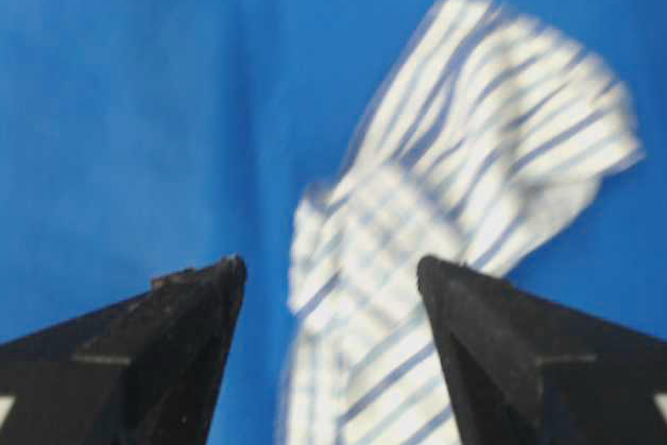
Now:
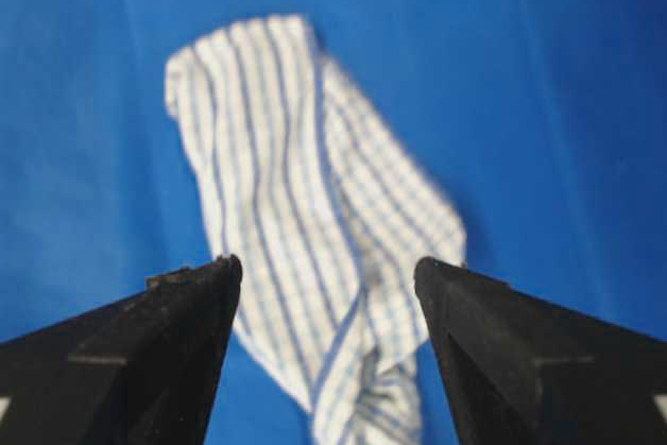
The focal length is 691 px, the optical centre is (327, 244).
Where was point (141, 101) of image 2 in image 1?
[249, 44]
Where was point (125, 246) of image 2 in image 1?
[214, 216]
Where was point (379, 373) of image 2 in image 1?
hidden
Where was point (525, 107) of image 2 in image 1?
out of view
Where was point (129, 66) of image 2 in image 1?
[238, 2]
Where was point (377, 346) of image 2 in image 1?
hidden
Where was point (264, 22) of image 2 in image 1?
out of view
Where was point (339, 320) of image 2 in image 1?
hidden
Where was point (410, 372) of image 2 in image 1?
hidden
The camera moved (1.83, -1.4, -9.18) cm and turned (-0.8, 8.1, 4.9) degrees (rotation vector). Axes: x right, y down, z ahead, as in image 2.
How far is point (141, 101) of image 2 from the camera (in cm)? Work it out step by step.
In image 1: (249, 44)
Lens distortion: small
Corrected for the turn = (249, 44) rotated by (0.8, -8.1, -4.9) degrees = (129, 40)
Parallax in y = 40 − 101 = -61 px
Pixels from centre = 40 − 244 = -204 px
Depth = (focal length × move down − pixels from centre × move ahead) / parallax = (691 × (-1.4) − (-204) × (-9.18)) / (-61) = (-967.4 − 1872.72) / (-61) = -2840.12 / (-61) = 46.6 cm
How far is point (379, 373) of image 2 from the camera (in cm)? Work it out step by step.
In image 1: hidden, so can't triangulate
Depth ≈ 42.4 cm
